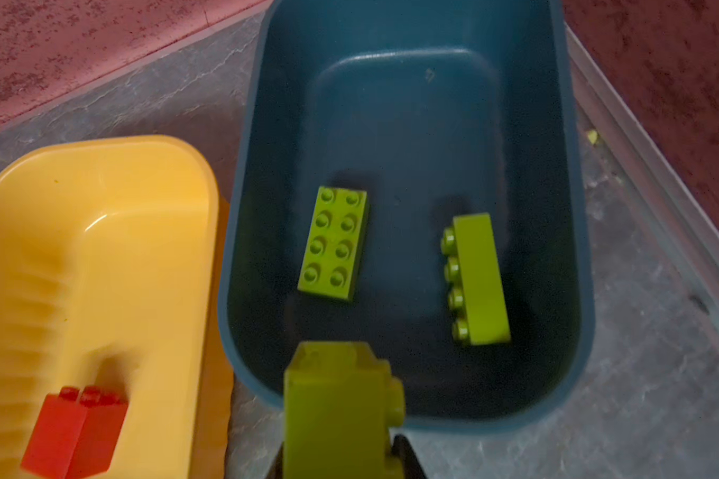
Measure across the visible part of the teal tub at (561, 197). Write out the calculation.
Real size ≈ 16.3 cm
Opposite edges: (233, 192), (582, 192)
Size in the image = 582 - 233 = 349 px
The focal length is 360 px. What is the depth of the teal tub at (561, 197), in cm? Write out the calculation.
Distance from the camera = focal length × real size / size in the image = 360 × 16.3 / 349 = 16.8 cm
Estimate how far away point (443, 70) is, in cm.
25.4
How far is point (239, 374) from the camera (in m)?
0.160
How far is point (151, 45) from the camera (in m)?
0.339
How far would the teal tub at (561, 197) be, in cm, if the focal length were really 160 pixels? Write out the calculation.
Distance from the camera = focal length × real size / size in the image = 160 × 16.3 / 349 = 7.5 cm
